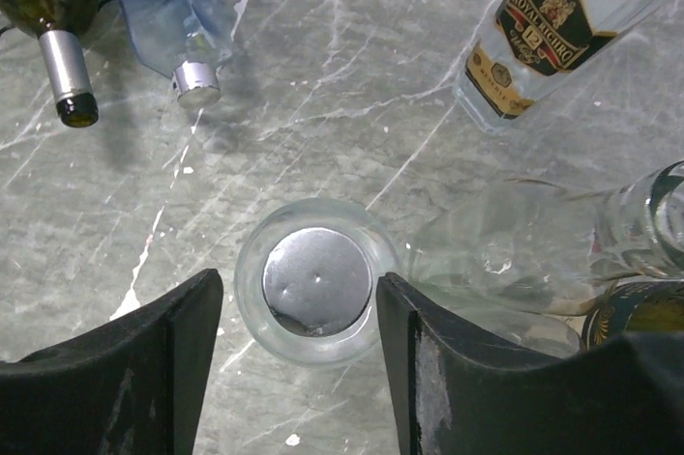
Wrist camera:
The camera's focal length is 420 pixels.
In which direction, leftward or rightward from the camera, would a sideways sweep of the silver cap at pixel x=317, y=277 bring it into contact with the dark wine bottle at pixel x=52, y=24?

leftward

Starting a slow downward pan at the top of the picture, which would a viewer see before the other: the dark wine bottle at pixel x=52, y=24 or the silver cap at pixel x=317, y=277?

the dark wine bottle

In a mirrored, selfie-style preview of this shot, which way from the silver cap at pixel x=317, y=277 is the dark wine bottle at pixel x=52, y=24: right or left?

right

